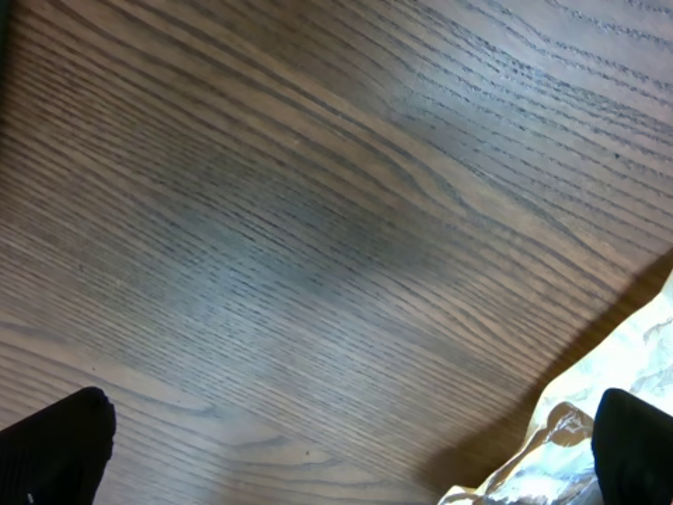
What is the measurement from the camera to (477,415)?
0.742ft

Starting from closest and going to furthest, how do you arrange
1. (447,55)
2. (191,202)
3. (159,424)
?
(447,55) → (191,202) → (159,424)

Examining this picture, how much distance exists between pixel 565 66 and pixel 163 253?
17.7 cm

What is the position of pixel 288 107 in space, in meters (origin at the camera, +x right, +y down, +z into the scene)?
(-0.018, -0.055, 0.173)

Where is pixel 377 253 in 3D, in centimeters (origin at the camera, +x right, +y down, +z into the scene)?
(1.8, 0.0, 19.5)

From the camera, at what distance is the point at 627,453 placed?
7.9 centimetres

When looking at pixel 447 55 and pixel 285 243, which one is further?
pixel 285 243

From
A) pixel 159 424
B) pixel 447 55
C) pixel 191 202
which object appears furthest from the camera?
pixel 159 424

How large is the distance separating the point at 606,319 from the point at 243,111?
7.06 inches

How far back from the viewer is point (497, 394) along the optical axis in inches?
8.67

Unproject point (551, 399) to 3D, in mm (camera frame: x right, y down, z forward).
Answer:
(100, 68, 208)

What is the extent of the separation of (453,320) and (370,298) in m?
0.039

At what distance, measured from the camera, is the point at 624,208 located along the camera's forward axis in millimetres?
180

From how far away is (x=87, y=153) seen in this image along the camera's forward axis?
18.5cm

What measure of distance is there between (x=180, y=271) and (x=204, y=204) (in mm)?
35

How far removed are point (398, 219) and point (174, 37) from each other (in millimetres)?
109

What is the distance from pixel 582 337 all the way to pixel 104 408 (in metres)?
0.195

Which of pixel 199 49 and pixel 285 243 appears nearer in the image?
pixel 199 49

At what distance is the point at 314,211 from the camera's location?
0.620 feet

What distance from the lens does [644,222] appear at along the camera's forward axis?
181 millimetres

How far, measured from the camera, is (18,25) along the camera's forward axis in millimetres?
168

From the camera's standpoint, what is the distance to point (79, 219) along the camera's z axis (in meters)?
0.197

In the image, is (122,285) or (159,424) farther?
(159,424)
